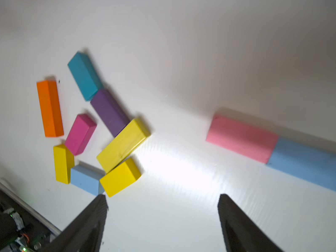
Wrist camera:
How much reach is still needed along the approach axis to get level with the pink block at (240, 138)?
57 millimetres
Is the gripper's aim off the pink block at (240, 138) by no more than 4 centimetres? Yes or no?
No
